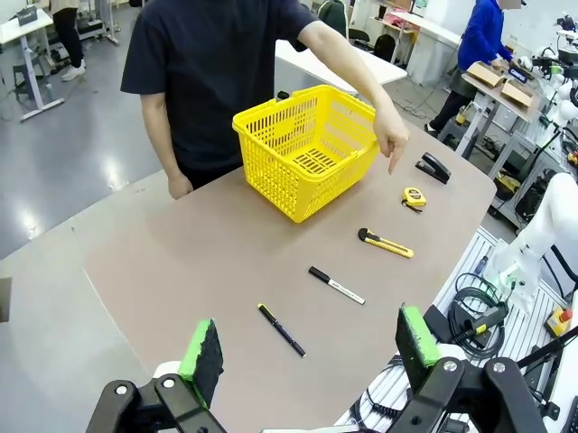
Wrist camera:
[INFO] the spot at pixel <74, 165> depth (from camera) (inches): 79.5
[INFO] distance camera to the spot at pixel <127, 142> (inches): 89.0
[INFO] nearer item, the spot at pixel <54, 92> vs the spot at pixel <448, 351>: spot at pixel <448, 351>
